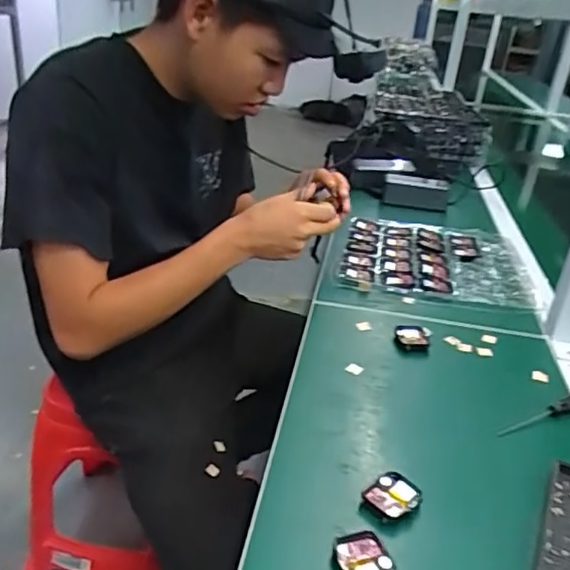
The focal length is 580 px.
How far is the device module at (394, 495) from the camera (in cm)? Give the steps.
Edges: (375, 479), (412, 512)
Actual size ≈ 4.0 cm
Apparent size = sqrt((412 - 375)^2 + (512 - 479)^2) = 50 px
Distance = focal length * actual size / apparent size = 580 * 4.0 / 50 = 46.4 cm
